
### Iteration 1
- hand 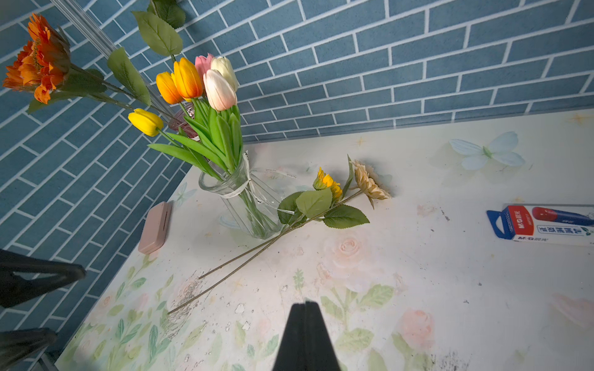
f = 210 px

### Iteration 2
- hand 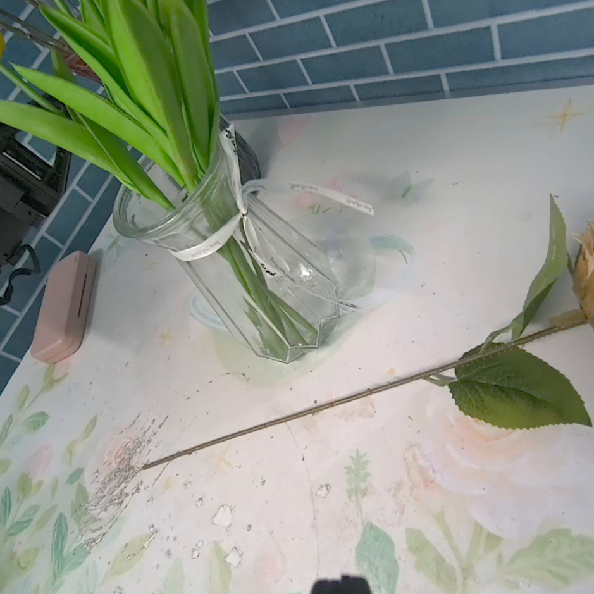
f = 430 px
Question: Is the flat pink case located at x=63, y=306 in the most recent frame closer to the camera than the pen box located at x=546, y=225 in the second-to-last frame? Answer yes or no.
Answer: No

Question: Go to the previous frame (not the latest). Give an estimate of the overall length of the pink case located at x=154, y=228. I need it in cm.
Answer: 15.8

